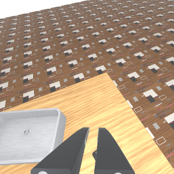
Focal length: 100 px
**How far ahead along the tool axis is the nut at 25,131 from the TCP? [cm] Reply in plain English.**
In the pointing direction, the distance still to close between the jaws and the nut at 25,131 is 24.5 cm.

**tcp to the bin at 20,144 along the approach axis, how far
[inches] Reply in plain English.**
The approach depth from the fingertips to the bin at 20,144 is about 8.7 in.

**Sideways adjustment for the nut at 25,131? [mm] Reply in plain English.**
The left-right offset of the nut at 25,131 with respect to the end effector is 271 mm to the left.

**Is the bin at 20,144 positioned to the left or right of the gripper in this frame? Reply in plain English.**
Relative to my fingers, the bin at 20,144 is on my left.

